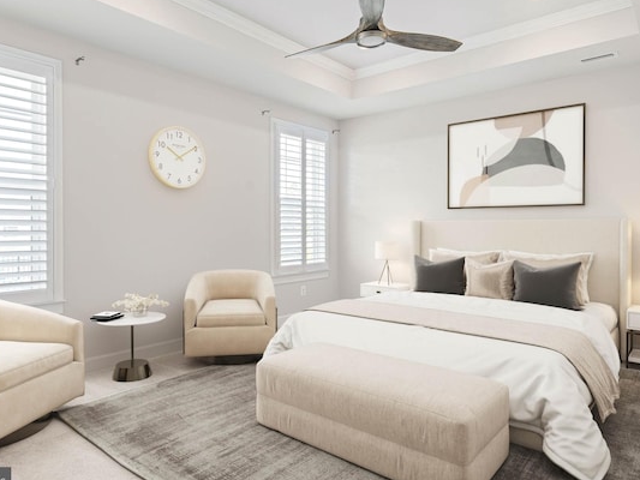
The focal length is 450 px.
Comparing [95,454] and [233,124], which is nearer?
[95,454]

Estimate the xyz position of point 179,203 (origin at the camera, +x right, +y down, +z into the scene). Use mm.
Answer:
(-1395, -363, 4396)

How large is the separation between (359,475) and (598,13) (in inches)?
156

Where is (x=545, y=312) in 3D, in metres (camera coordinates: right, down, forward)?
(1.68, 0.54, 3.36)

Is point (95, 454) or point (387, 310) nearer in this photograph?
point (95, 454)

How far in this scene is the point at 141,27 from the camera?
338 cm

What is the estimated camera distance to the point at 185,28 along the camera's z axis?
354cm

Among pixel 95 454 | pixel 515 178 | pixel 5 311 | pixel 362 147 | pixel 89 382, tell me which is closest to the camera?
pixel 95 454

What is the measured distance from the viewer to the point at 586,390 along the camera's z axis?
8.21 ft

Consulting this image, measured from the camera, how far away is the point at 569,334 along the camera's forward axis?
108 inches

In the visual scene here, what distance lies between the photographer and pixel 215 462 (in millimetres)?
2310

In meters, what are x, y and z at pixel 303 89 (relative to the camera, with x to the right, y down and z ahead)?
(-0.19, -1.64, 4.85)

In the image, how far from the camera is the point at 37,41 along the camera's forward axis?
3.41 m

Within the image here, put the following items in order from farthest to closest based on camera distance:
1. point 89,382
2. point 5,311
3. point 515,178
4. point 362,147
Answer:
1. point 362,147
2. point 515,178
3. point 89,382
4. point 5,311

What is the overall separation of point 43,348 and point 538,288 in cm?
366

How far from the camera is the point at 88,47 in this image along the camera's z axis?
3686 millimetres

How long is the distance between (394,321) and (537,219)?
2.46 metres

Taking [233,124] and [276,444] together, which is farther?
[233,124]

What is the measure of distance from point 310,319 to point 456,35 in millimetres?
3036

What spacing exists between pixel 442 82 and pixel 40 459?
4.52 meters

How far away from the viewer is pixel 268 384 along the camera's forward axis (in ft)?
8.66

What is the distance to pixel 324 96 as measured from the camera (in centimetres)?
511

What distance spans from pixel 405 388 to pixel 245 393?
5.00 ft
